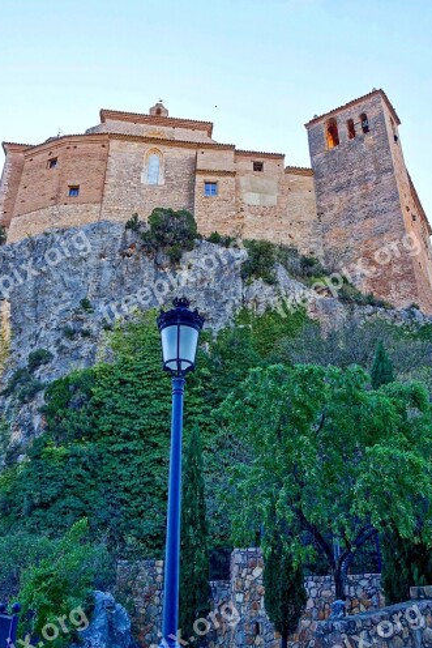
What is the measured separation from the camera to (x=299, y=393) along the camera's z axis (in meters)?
7.99

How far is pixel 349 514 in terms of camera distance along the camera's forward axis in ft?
25.6

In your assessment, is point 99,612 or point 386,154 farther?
point 386,154

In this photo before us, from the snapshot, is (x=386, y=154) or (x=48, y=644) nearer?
(x=48, y=644)

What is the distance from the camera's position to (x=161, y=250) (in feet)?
86.2

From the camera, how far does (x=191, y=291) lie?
24.8 meters

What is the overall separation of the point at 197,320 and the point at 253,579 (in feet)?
29.6

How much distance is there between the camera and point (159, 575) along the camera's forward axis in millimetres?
14516

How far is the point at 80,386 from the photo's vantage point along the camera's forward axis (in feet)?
63.0

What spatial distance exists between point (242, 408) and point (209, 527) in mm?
7667

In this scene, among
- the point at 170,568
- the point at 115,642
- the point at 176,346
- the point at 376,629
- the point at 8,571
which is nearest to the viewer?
the point at 170,568

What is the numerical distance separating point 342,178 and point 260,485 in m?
27.0

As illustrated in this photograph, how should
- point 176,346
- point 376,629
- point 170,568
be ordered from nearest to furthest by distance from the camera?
point 170,568, point 176,346, point 376,629

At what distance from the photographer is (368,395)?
8482 mm

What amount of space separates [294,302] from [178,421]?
20.5 m

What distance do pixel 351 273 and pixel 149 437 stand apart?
1580cm

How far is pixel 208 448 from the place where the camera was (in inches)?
693

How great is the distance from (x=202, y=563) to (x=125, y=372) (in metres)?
8.52

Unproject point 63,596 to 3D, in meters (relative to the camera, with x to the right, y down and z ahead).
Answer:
(-2.31, 4.12, 8.04)

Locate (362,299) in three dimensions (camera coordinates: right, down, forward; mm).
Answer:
(7034, -1171, 25840)

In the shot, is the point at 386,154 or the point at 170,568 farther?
the point at 386,154

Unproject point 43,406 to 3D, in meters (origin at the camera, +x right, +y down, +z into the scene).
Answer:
(-6.19, 2.97, 18.97)

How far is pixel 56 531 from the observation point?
595 inches
